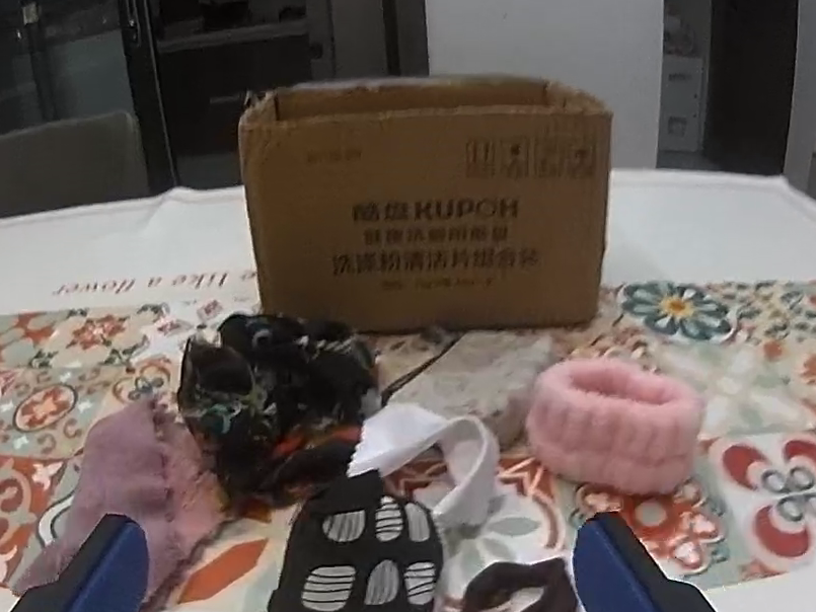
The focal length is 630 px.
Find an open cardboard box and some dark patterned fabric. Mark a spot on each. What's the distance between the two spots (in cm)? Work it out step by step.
Open cardboard box: at (425, 206), depth ≈ 37.6 cm
Dark patterned fabric: at (279, 403), depth ≈ 34.1 cm
Offset across the image ≈ 14.5 cm
Depth offset = 37.6 - 34.1 = 3.5 cm
Total distance = sqrt(offset across the image^2 + depth offset^2) = sqrt(14.5^2 + 3.5^2) = 14.9 cm
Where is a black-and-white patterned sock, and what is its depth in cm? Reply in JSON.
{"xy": [351, 593], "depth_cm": 19.9}
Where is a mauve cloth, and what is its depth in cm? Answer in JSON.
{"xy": [136, 482], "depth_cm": 28.9}
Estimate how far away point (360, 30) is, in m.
1.516
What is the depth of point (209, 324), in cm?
46.8
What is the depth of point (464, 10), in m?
1.297
